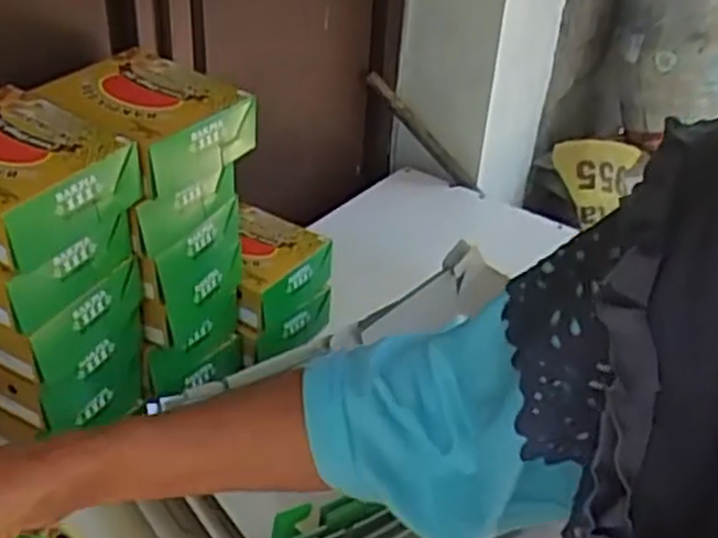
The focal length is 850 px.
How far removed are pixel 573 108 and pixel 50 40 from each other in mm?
926

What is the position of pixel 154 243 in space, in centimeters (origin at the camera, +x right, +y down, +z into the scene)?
(-17.4, -2.2, 71.7)

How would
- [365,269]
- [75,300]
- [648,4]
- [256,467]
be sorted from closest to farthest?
1. [256,467]
2. [75,300]
3. [365,269]
4. [648,4]

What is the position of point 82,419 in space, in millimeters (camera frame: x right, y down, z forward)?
(-241, 132, 728)

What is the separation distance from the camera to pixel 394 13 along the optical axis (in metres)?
1.248

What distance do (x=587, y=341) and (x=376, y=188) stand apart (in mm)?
879

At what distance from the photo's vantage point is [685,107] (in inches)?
53.48

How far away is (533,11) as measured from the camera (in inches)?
45.81

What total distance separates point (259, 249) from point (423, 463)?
500 mm

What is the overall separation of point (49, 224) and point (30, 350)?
0.348 ft

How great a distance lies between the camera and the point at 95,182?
617mm

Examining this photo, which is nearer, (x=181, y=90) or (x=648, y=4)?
(x=181, y=90)

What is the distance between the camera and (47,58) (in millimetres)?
925

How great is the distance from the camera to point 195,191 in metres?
0.741

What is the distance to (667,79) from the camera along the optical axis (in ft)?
4.387

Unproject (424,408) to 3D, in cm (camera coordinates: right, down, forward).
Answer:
(3.2, 7.0, 43.1)

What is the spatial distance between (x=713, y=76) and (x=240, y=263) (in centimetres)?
85.7

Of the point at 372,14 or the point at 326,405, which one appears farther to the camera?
the point at 372,14

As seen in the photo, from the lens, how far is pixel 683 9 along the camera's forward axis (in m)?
1.350

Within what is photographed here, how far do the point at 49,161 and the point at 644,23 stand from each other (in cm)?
101.8

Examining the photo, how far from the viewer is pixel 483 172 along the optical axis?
1271 mm

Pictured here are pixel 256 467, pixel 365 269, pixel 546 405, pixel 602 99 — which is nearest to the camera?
pixel 546 405

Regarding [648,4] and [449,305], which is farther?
[648,4]
